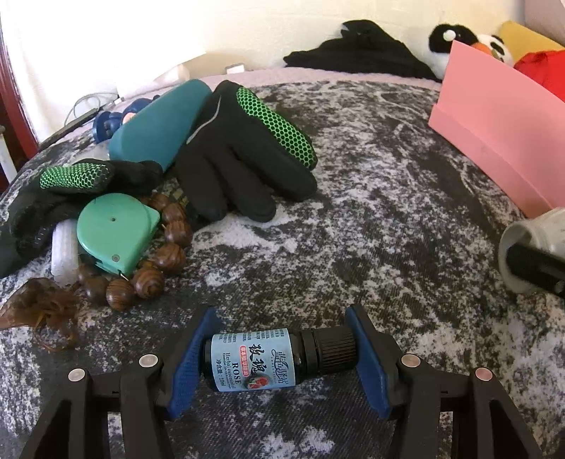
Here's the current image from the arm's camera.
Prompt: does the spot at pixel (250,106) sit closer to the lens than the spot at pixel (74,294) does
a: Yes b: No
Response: b

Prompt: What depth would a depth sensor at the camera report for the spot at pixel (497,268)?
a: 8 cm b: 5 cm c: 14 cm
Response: c

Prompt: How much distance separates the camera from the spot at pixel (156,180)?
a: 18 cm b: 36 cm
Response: a

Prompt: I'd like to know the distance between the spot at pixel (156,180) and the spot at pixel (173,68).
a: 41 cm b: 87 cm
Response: a

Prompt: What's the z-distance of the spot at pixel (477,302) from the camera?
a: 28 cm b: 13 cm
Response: b

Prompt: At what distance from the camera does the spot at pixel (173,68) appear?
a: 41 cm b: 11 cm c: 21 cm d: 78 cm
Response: a

